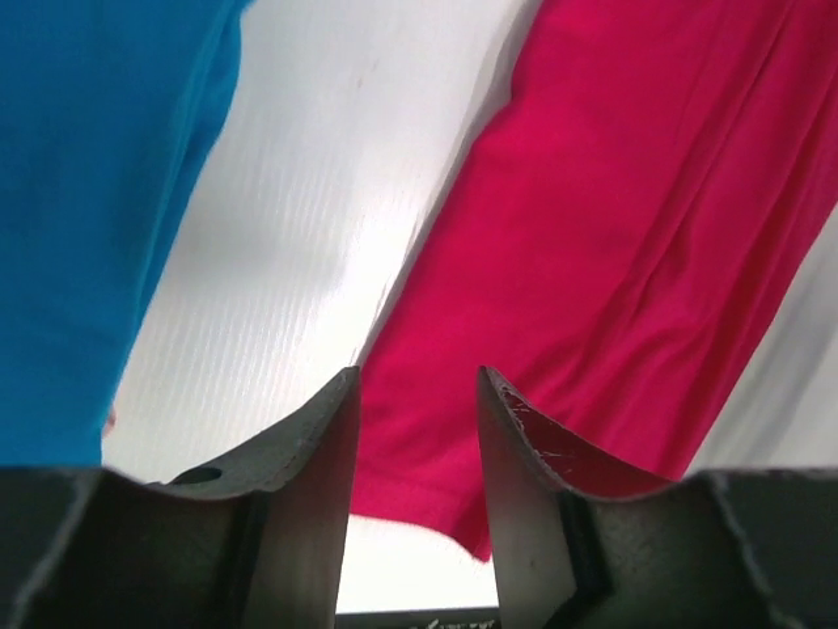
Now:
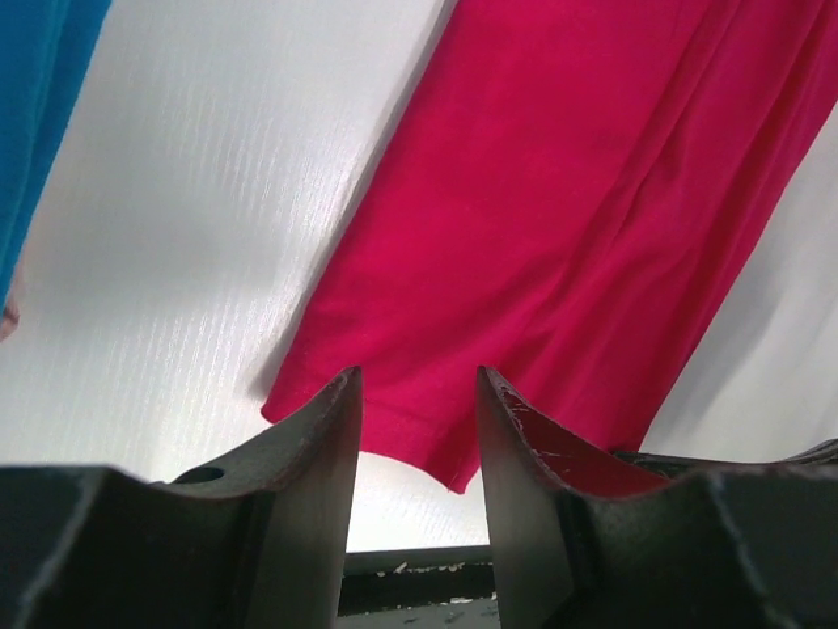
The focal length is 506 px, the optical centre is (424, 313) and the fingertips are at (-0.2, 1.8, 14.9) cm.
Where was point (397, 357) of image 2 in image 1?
[426, 438]
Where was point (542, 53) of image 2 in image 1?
[553, 171]
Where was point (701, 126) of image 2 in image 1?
[706, 221]
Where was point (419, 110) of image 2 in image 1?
[443, 229]
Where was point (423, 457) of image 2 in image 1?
[450, 525]
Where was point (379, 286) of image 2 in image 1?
[409, 379]
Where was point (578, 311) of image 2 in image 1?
[594, 390]
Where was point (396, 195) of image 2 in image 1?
[424, 301]
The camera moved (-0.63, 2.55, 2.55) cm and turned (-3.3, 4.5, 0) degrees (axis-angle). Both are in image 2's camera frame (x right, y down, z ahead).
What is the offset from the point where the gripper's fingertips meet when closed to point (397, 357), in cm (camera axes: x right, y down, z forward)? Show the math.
In image 1: (426, 438)
Lens distortion: small
With the camera's turn undone = (426, 438) rotated by (3.3, -4.5, 0) degrees = (386, 408)
Parallax in y = 408 - 357 = 51 px
Pixels from centre = 408 - 313 = 95 px
Depth = (focal length * move down - pixels from centre * move ahead) / parallax = (506 * 2.55 - 95 * 2.55) / 51 = (1290.3 - 242.25) / 51 = 1048.05 / 51 = 20.6 cm
Right of the camera = (x - centre x) * depth / focal length = (397 - 424) * 20.6 / 506 = -1.1 cm
Down from the camera = (y - centre y) * depth / focal length = (357 - 313) * 20.6 / 506 = 1.8 cm
Offset = (right, down, depth) - fingertips = (-1.1, 1.8, 20.6) - (-0.2, 1.8, 14.9) = (-0.9, 0.0, 5.7) cm
If I closed now, would that point be between the fingertips? no
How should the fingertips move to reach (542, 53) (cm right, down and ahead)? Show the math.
In image 1: (553, 171)
Lens distortion: small
With the camera's turn undone = (553, 171) rotated by (3.3, -4.5, 0) degrees = (513, 142)
Parallax in y = 142 - 53 = 89 px
Pixels from centre = 142 - 313 = -171 px
Depth = (focal length * move down - pixels from centre * move ahead) / parallax = (506 * 2.55 - (-171) * 2.55) / 89 = (1290.3 - (-436.05)) / 89 = 1726.35 / 89 = 19.4 cm
Right of the camera = (x - centre x) * depth / focal length = (542 - 424) * 19.4 / 506 = 4.5 cm
Down from the camera = (y - centre y) * depth / focal length = (53 - 313) * 19.4 / 506 = -10.0 cm
Offset = (right, down, depth) - fingertips = (4.5, -10.0, 19.4) - (-0.2, 1.8, 14.9) = (4.7, -11.8, 4.5) cm
If I closed now, would that point be between the fingertips? no
